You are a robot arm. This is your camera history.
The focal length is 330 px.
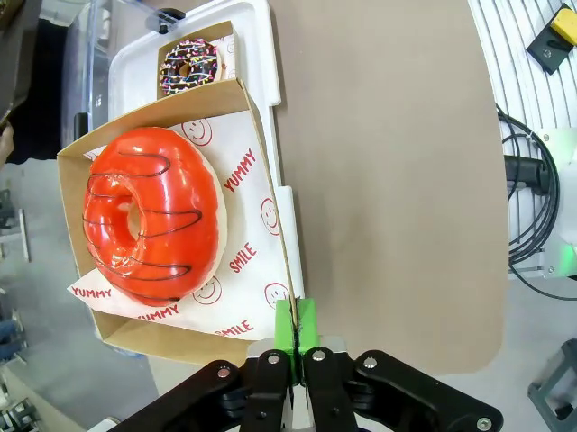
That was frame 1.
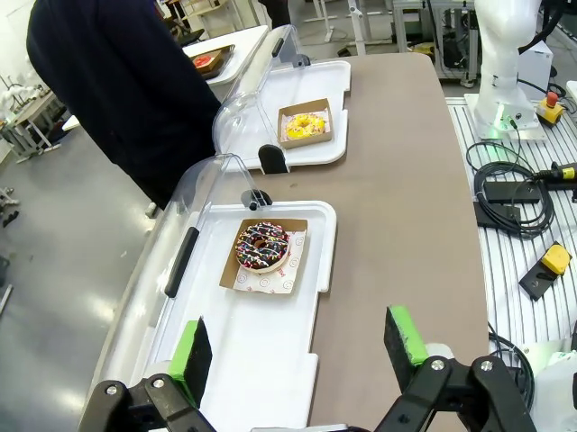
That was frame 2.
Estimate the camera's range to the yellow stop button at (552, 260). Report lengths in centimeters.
About 51.4 centimetres.

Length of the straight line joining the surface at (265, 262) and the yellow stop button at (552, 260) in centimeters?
approx 58.6 centimetres

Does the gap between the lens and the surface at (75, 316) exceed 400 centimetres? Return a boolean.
false

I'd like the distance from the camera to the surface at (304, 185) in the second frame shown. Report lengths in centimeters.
Maybe 67.0 centimetres.

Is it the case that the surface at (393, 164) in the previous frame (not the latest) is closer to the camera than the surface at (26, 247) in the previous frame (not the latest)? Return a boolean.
true

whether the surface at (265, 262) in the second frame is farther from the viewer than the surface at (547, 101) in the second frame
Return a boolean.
false

